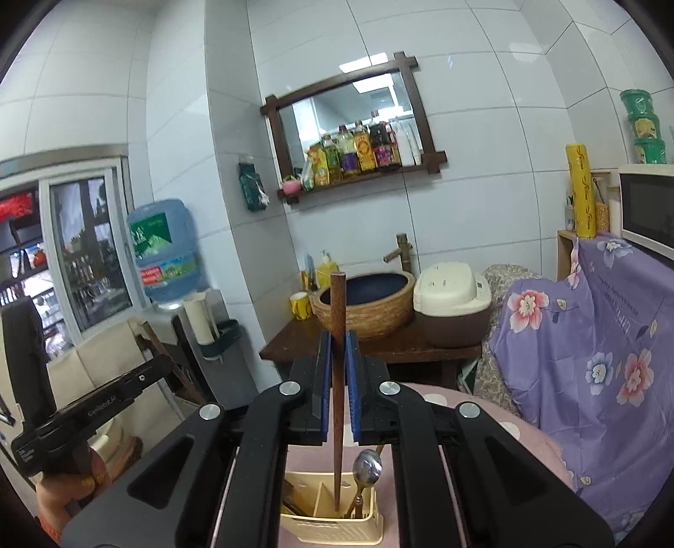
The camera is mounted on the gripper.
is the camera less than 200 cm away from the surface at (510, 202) yes
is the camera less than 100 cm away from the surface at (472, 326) yes
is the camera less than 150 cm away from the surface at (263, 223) yes
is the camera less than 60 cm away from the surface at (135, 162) no
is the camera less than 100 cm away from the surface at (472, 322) yes
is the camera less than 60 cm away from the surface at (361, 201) no
